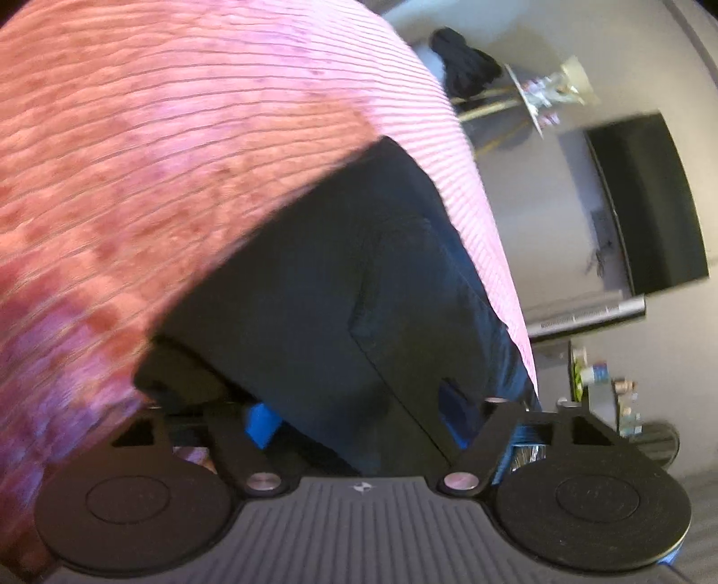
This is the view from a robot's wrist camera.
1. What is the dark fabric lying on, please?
A ribbed bedspread.
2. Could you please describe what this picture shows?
A gripper is held over a dark folded piece of fabric on a pink and orange ribbed bedspread, with a wall-mounted screen and some shelves in the background.
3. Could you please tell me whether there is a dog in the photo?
No, there isn't.
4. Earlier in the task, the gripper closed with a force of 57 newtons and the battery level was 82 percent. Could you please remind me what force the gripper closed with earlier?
The gripper closed with a force of 57 newtons.
5. Which one is deeper in the image, the pink ribbed bedspread @ <180, 135> or point <645, 397>? Answer in a sentence.
When point <645, 397> and the pink ribbed bedspread @ <180, 135> are compared by camera distance, the farther is point <645, 397>.
6. Tell me the distance from the viewpoint to point <332, 28>. A rough figure will do. Tell me briefly.
In camera coordinates, point <332, 28> has a depth of 1 ft.
7. I want the one farther from the camera, point <347, 29> or the soundbar @ <588, 319>. Answer in a sentence.
Between the soundbar @ <588, 319> and point <347, 29>, the one that lies farther from the camera is the soundbar @ <588, 319>.
